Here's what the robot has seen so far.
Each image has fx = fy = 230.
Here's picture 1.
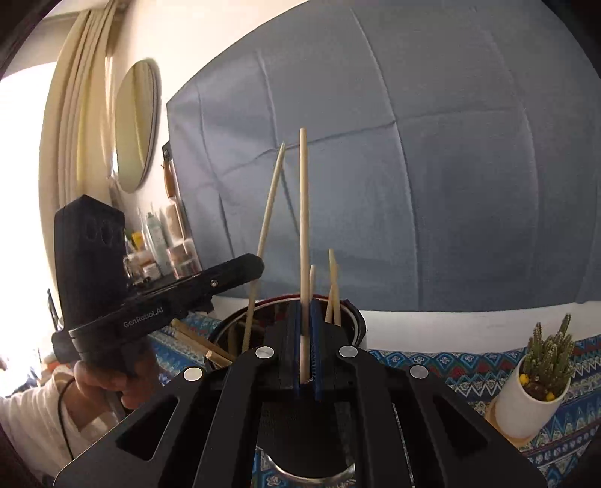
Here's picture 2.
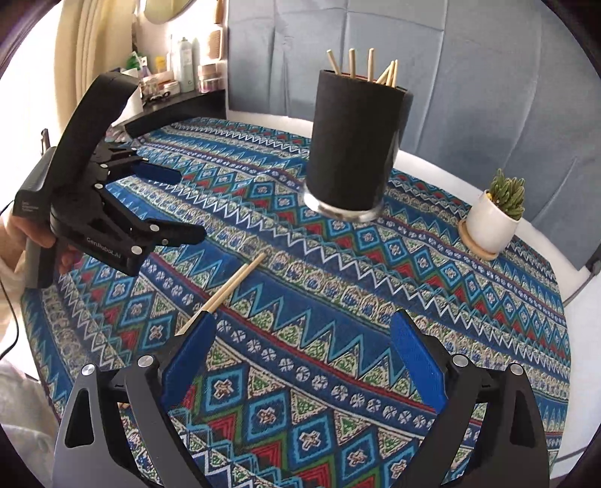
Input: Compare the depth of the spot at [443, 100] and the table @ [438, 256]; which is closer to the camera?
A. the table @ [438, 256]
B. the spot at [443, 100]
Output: A
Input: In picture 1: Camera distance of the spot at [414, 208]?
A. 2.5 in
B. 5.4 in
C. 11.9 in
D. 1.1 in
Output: C
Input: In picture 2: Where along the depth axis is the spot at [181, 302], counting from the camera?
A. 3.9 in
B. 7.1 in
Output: B
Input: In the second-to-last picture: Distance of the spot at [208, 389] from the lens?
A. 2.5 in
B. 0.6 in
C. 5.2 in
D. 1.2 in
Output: A
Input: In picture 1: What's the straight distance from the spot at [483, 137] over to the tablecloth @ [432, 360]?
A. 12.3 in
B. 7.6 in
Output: A
